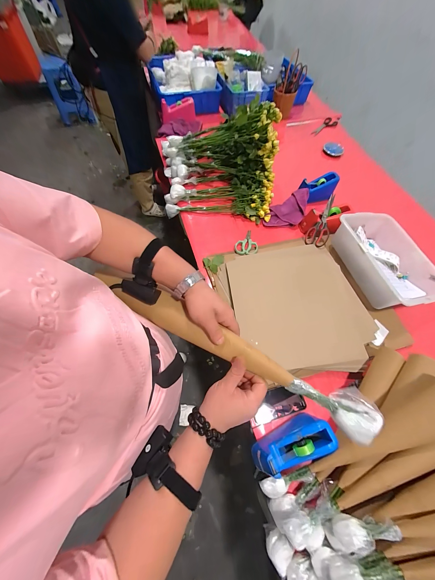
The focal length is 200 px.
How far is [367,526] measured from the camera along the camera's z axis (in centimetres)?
43.8

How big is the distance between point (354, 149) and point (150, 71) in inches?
55.96

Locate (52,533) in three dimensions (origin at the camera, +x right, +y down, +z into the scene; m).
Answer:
(-0.136, 0.201, 0.169)

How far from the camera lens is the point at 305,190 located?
0.957 metres

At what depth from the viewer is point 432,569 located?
1.296 feet

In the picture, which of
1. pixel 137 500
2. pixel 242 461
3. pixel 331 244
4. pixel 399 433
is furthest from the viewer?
pixel 242 461

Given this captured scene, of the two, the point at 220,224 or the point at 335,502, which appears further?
the point at 220,224

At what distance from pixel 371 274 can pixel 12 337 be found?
0.907 metres

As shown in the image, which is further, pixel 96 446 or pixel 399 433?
pixel 399 433

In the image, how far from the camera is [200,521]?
111.0 centimetres

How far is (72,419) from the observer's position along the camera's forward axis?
19.0cm

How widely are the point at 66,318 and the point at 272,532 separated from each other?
0.708 metres

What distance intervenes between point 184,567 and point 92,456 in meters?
1.471

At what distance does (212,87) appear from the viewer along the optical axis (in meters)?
1.340

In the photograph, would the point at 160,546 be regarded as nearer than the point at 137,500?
Yes

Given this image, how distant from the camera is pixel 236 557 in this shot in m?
1.027

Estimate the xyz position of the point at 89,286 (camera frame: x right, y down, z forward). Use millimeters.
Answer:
(-194, -5, 311)

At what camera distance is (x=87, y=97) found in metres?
1.427

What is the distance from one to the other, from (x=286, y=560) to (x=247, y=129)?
1.398m

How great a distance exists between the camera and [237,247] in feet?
2.925

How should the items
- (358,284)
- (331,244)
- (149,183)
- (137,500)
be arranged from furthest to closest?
(149,183) → (331,244) → (358,284) → (137,500)

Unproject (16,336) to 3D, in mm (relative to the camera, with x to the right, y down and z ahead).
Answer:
(-183, 43, 187)

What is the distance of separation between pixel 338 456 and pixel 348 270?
617 millimetres
